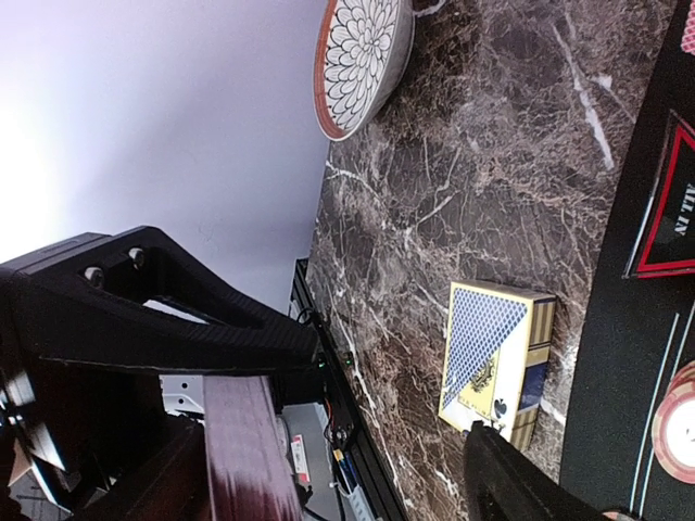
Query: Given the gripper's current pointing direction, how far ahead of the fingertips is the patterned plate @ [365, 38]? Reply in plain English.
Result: The fingertips would come level with the patterned plate @ [365, 38] after a forward move of 13.5 inches.
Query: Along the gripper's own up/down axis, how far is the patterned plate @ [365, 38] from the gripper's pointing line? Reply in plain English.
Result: Measured in the wrist cam image, the patterned plate @ [365, 38]'s vertical distance from the end effector's aim line is 5.9 inches up.
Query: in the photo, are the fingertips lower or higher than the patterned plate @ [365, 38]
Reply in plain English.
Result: In the photo, the fingertips appear lower than the patterned plate @ [365, 38].
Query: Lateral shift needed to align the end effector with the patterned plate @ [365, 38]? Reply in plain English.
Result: Centering the tool tip on the patterned plate @ [365, 38] calls for a sideways translation of 1.1 inches right.
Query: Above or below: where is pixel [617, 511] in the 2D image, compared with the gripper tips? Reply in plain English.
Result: Pixel [617, 511] appears below the gripper tips in the 2D image.
